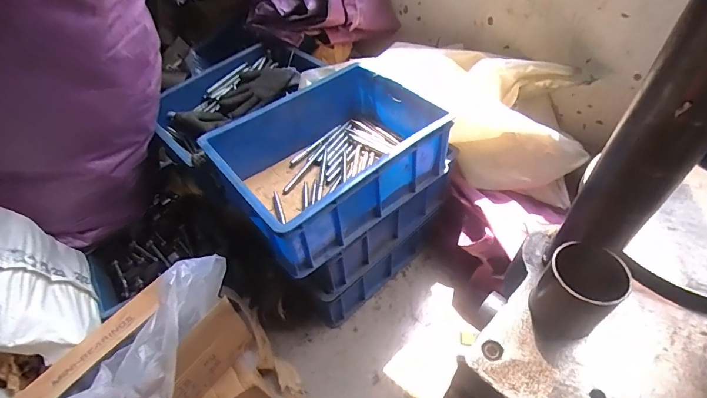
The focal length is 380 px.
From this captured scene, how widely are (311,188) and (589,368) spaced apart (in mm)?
542

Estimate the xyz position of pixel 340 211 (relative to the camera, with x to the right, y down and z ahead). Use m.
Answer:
(-0.021, 0.021, 0.624)

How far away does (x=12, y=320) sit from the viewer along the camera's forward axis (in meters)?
0.59

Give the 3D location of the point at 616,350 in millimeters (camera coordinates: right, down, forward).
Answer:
(277, 159, 403)

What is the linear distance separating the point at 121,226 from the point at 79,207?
137mm

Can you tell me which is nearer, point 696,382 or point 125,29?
point 696,382

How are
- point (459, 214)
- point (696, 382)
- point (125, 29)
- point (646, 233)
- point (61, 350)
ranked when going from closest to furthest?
1. point (696, 382)
2. point (646, 233)
3. point (125, 29)
4. point (61, 350)
5. point (459, 214)

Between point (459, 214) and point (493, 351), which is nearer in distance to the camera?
point (493, 351)

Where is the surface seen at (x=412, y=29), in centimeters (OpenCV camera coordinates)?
(17.6, -50.6, 114.3)

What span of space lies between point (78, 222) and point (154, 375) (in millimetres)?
499

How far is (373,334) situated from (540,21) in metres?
0.82

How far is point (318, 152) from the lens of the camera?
84.0 centimetres

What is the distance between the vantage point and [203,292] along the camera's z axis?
64.0cm

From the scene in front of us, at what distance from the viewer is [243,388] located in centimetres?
71.0

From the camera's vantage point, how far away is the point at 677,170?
0.32 meters

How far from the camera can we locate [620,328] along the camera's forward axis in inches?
16.45

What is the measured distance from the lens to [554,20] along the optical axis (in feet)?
2.84

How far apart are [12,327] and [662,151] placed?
855mm

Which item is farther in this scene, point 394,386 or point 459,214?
point 459,214

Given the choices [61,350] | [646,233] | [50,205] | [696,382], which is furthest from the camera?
[50,205]

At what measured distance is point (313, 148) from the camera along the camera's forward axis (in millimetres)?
849

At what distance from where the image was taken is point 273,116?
2.513 feet

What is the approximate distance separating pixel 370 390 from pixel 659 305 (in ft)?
1.81
